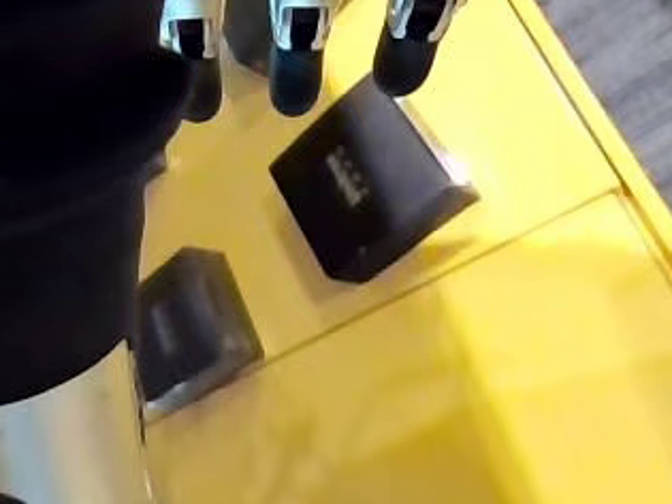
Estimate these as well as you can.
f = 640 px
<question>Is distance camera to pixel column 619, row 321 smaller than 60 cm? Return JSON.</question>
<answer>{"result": true}</answer>
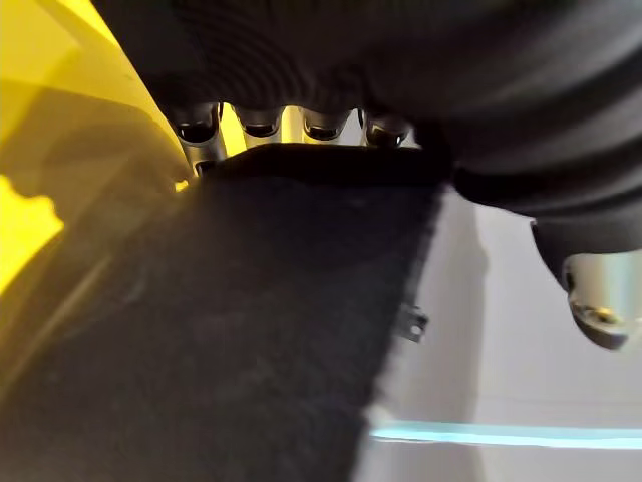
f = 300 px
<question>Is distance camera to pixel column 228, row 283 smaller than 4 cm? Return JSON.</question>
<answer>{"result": false}</answer>
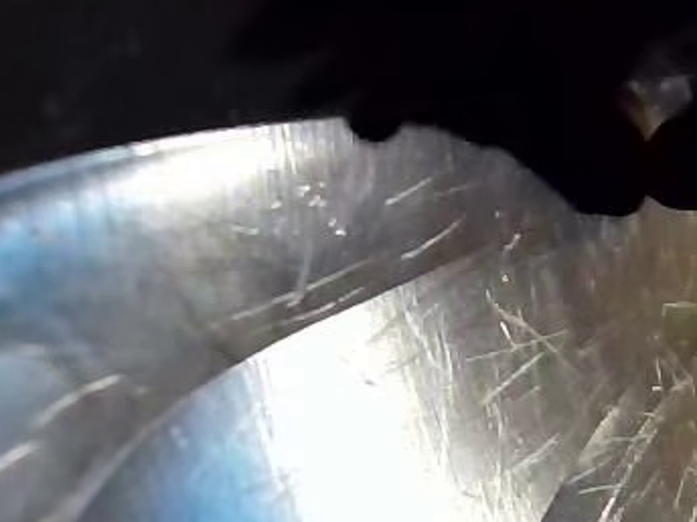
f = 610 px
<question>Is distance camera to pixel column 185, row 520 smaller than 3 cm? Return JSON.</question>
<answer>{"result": false}</answer>
